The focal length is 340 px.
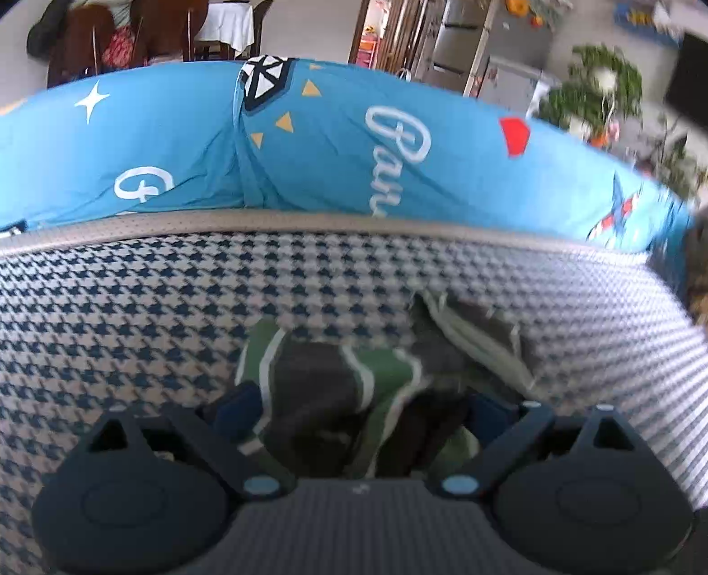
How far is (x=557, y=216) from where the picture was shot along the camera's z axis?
46.4 cm

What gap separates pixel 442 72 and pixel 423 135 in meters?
2.307

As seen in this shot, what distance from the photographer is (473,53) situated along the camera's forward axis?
67.11 inches

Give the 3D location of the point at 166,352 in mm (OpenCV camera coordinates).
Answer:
(-144, 47, 226)

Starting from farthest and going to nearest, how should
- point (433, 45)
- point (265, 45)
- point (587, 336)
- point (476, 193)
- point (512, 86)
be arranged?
point (265, 45) > point (433, 45) > point (512, 86) > point (476, 193) > point (587, 336)

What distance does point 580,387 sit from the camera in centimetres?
27.6

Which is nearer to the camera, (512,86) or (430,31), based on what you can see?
(512,86)

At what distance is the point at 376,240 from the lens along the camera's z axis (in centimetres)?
37.1

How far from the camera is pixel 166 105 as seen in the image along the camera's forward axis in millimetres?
279

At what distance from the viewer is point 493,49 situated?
1655 mm

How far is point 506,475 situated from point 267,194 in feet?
1.154

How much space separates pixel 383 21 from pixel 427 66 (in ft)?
6.345

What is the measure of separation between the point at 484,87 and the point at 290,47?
236.0 cm

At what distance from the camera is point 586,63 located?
1.138 metres

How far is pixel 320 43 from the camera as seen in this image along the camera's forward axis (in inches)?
119.11

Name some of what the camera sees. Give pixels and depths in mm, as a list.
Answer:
- fridge (510, 49): 1647 mm
- potted plant (601, 95): 1139 mm
- bright blue printed quilt (443, 167): 388 mm

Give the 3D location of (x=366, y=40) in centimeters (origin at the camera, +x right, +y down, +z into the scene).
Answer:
(13.9, -309.5, 338.7)

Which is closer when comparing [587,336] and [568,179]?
[587,336]
